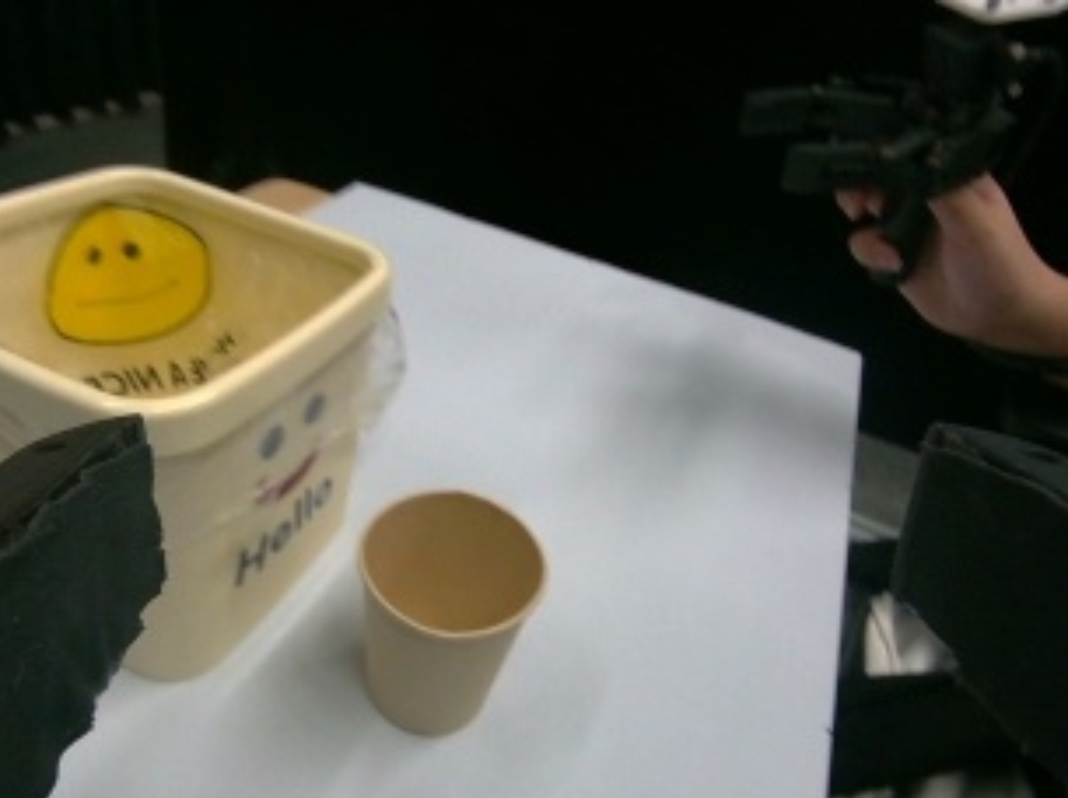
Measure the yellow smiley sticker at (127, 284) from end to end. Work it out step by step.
Real size ≈ 6.6 cm
Edges: (127, 208), (127, 341)
Size in the image = 341 − 208 = 133 px
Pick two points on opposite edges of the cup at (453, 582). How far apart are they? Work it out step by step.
Real size ≈ 9.7 cm
Edges: (453, 491), (453, 729)
Size in the image = 729 − 491 = 238 px
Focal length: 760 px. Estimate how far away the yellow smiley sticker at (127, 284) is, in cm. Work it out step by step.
Distance = focal length × real size / size in the image = 760 × 6.6 / 133 = 37.7 cm
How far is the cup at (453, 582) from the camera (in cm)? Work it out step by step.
Distance = focal length × real size / size in the image = 760 × 9.7 / 238 = 31.0 cm
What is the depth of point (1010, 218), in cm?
43.6
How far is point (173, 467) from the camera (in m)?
0.241
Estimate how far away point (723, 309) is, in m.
0.678
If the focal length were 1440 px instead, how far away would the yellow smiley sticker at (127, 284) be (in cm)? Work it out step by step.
Distance = focal length × real size / size in the image = 1440 × 6.6 / 133 = 71.5 cm
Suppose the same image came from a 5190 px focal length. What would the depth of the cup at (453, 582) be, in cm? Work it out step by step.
Distance = focal length × real size / size in the image = 5190 × 9.7 / 238 = 211.5 cm
